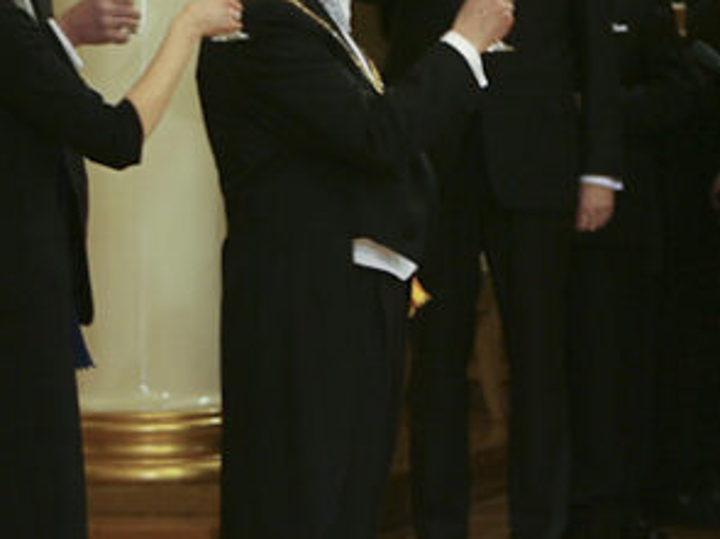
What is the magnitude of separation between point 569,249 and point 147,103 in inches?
268

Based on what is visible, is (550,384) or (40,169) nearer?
(40,169)

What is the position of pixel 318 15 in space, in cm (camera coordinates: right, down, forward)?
(-7, -43, 986)

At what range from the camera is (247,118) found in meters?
9.89

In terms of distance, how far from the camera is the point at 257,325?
32.3 ft

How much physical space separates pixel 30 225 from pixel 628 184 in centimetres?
756

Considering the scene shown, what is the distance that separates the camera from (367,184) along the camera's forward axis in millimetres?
9892

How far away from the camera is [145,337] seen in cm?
1621

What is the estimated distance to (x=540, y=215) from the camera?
15904 millimetres

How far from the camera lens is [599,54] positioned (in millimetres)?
15900

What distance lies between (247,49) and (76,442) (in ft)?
2.45

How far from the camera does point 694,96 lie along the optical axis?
17.0 metres

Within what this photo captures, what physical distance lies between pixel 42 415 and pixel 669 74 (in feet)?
25.5

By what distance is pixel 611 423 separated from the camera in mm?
16538

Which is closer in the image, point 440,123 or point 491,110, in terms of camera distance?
point 440,123

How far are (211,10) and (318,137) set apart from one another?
381mm

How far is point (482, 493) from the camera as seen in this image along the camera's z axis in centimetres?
1977

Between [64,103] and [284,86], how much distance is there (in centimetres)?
60

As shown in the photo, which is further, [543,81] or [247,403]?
[543,81]

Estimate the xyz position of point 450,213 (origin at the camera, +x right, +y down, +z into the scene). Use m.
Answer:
(0.24, -0.15, 15.84)

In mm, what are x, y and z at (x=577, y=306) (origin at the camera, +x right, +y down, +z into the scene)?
(613, 103, 16542)
